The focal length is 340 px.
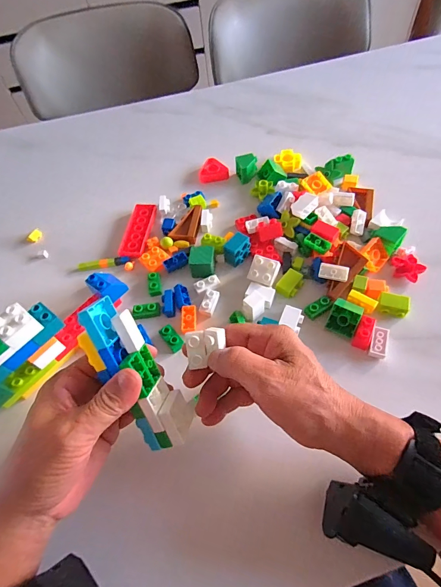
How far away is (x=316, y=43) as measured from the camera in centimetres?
98.5

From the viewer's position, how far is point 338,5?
0.925m

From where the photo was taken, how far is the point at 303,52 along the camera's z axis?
3.277 ft

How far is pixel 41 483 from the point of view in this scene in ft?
0.739

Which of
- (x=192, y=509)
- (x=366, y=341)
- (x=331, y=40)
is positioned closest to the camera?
(x=192, y=509)

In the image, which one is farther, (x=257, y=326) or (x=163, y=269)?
(x=163, y=269)

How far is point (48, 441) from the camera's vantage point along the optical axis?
23.2cm

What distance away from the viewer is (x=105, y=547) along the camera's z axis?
30.3 cm

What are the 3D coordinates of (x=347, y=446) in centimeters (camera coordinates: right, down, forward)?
(9.1, 11.0, 24.4)

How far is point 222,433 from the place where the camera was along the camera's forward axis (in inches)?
13.73

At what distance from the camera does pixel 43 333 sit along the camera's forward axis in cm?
34.3

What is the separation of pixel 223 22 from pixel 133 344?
3.345 feet

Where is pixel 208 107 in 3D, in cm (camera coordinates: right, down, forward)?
(-2.3, -36.8, 66.0)

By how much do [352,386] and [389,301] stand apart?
0.351ft

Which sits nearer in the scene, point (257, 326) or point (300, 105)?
point (257, 326)

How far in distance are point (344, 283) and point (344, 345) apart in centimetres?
7.2

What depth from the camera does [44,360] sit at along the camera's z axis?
0.361 metres

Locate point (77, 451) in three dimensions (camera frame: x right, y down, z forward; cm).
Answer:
(-9.5, 10.5, 23.1)

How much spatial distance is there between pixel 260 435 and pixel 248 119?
0.555 metres

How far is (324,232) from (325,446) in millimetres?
266

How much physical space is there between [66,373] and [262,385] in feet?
0.508

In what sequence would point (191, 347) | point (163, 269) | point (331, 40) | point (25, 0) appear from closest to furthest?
point (191, 347)
point (163, 269)
point (331, 40)
point (25, 0)

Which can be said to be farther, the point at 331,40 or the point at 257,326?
the point at 331,40
